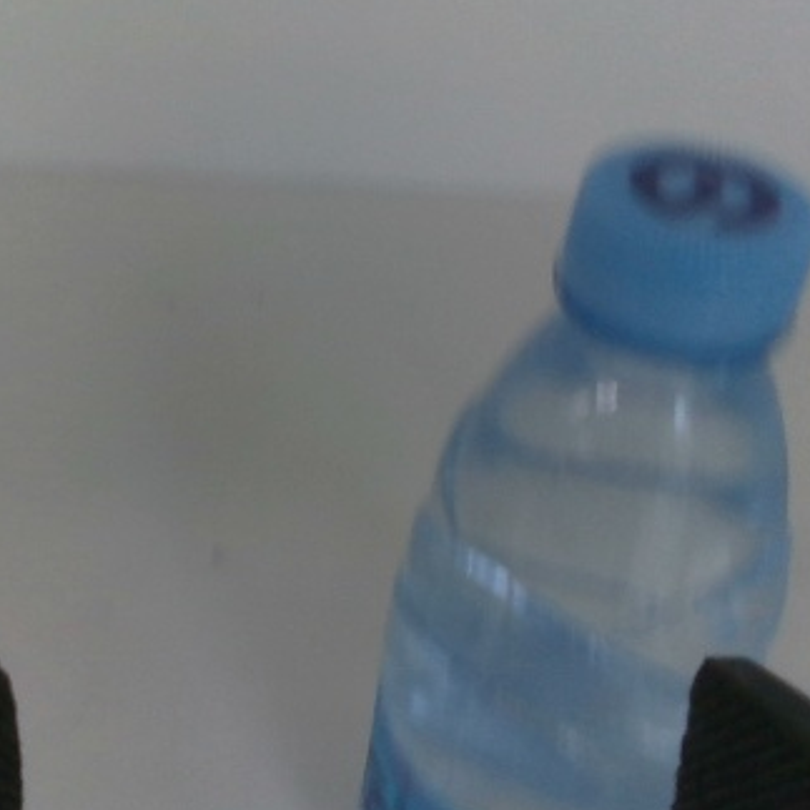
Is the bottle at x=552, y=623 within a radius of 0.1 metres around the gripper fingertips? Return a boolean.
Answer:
true
